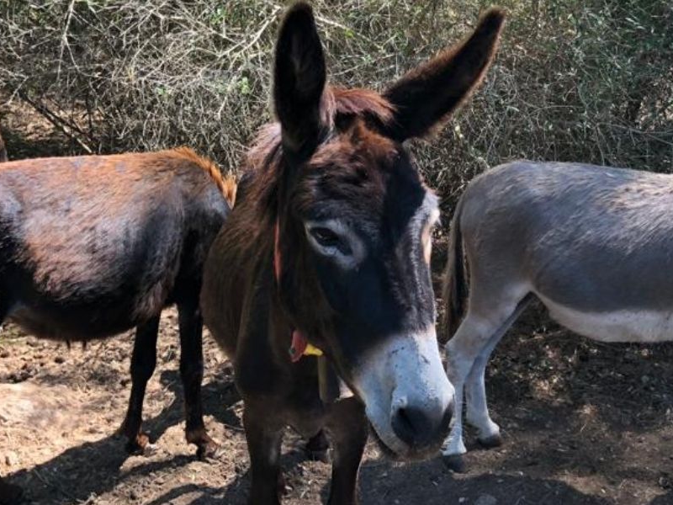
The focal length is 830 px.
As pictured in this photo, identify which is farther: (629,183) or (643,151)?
(643,151)

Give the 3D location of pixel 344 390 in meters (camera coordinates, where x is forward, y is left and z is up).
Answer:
(2.46, -0.02, -0.41)

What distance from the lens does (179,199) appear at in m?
3.97

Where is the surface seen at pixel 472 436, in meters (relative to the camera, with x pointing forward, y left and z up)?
(4.23, -0.70, -0.94)

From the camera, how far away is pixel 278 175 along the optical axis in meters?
2.24

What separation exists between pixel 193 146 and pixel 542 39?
7.47ft

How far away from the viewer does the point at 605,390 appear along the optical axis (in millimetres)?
4570

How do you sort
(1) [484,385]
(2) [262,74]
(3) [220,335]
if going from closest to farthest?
(3) [220,335] → (1) [484,385] → (2) [262,74]

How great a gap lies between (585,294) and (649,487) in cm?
96

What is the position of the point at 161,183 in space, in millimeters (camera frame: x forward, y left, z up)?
(3966, 809, 318)

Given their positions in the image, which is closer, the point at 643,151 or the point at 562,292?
the point at 562,292

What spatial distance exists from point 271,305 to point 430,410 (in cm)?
99

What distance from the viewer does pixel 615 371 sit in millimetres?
4710

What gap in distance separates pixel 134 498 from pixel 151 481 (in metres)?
0.13

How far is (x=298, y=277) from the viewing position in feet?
6.69

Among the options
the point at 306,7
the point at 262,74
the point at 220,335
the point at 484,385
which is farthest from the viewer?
the point at 262,74

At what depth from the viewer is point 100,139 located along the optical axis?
5.99 meters

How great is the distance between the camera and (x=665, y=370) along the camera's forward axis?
4.66 m

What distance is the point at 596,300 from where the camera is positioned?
3.63m

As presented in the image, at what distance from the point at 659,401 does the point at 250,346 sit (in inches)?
108

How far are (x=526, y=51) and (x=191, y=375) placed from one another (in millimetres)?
2787

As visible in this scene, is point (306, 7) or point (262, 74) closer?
point (306, 7)

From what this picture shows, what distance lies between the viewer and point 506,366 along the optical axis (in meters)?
4.85
